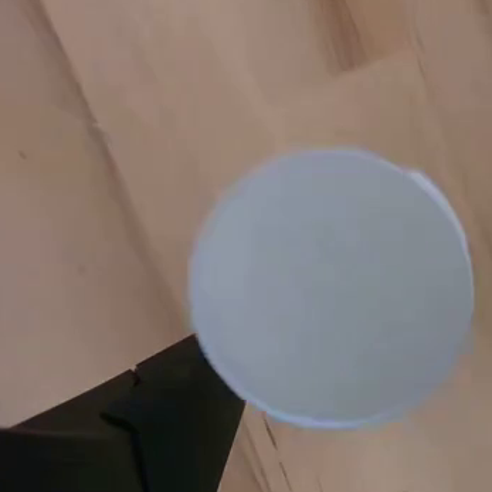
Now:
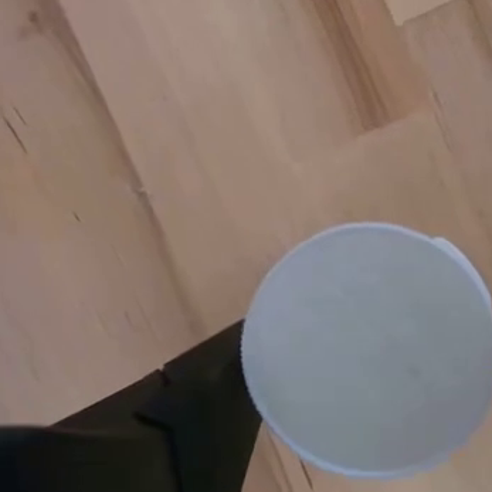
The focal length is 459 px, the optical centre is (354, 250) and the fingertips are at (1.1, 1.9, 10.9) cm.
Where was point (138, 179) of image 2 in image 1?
[91, 115]
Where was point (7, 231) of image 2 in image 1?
out of view
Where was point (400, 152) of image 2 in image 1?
[378, 96]
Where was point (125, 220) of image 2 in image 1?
[77, 159]
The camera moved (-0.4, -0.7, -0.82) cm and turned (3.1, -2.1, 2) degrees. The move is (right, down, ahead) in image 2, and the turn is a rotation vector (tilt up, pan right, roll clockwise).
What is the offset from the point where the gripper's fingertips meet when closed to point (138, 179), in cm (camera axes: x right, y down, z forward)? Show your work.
In image 1: (91, 115)
Lens distortion: small
Corrected for the turn = (91, 115) rotated by (-3.1, 2.1, -2) degrees = (112, 153)
Disparity in x = 112 − 138 = -26 px
Pixels from centre = 112 − 354 = -242 px
Depth = (focal length × move right − pixels from centre × move ahead) / disparity = (459 × (-0.4) − (-242) × (-0.82)) / (-26) = (-183.6 − 198.44) / (-26) = -382.04 / (-26) = 14.7 cm
Right of the camera = (x − centre x) × depth / focal length = (138 − 354) × 14.7 / 459 = -6.9 cm
Down from the camera = (y − centre y) × depth / focal length = (179 − 250) × 14.7 / 459 = -2.3 cm
Offset = (right, down, depth) − fingertips = (-6.9, -2.3, 14.7) − (1.1, 1.9, 10.9) = (-8.0, -4.2, 3.8) cm
Would the fingertips close on that exact spot? no
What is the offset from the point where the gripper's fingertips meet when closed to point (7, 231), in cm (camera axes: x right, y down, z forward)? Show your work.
In image 1: out of view, so can't triangulate
Depth ≈ 14.9 cm
Right of the camera = (x − centre x) × depth / focal length = (7 − 354) × 14.9 / 459 = -11.3 cm
Down from the camera = (y − centre y) × depth / focal length = (231 − 250) × 14.9 / 459 = -0.6 cm
Offset = (right, down, depth) − fingertips = (-11.3, -0.6, 14.9) − (1.1, 1.9, 10.9) = (-12.4, -2.5, 4.0) cm
Would the fingertips close on that exact spot? no
